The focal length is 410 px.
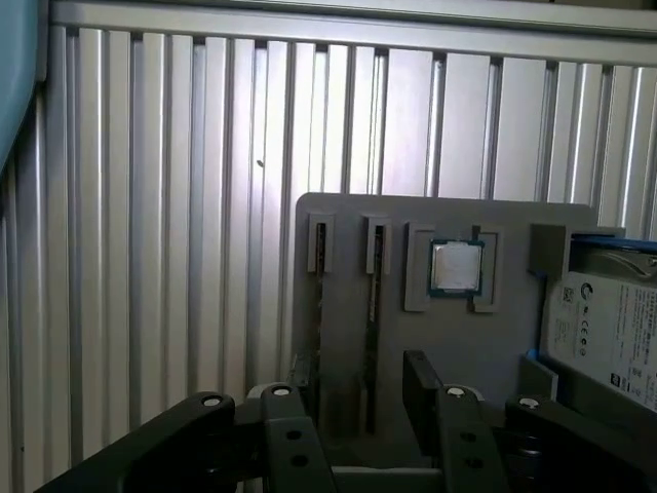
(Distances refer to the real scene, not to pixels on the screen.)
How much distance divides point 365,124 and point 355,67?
3.8cm

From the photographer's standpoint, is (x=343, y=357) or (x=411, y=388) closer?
(x=411, y=388)

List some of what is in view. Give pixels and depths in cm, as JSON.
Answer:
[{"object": "thin dark ram stick", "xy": [376, 309], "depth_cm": 27.4}, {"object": "grey plastic tray", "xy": [484, 349], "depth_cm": 28.2}]

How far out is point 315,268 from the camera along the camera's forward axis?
25.2 cm

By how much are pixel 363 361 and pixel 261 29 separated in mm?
230

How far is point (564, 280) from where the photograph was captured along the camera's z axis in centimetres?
25.5

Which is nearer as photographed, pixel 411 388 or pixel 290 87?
pixel 411 388

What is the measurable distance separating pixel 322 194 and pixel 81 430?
0.235 metres

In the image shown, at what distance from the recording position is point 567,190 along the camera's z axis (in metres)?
0.284

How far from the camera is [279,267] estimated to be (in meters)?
0.277

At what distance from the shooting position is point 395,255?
0.883 feet

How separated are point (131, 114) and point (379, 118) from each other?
0.163 metres

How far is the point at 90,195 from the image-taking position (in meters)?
0.266

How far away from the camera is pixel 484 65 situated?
272 millimetres

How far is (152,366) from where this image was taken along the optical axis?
0.914 ft

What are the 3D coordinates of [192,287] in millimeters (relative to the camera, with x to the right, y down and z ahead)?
(-93, 24, 275)

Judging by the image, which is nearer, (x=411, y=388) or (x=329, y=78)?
(x=411, y=388)

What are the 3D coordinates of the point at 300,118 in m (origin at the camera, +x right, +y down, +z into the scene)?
(-0.019, -0.088, 0.269)
